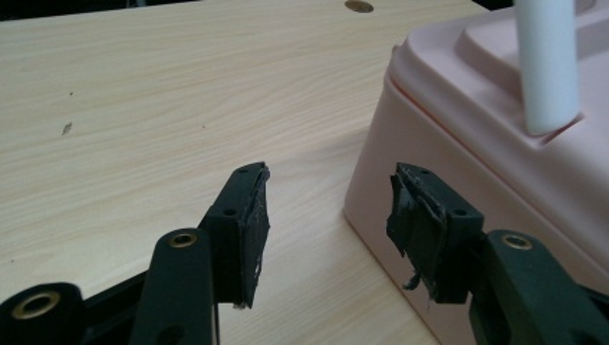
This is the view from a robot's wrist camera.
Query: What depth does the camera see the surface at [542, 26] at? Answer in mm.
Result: 100 mm
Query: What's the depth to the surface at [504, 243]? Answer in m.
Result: 0.067 m
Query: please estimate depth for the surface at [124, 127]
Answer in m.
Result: 0.286 m
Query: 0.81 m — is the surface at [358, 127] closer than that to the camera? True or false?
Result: true
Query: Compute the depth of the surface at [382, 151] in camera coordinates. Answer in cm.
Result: 18.6 cm
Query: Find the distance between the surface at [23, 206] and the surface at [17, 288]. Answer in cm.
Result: 6.3 cm
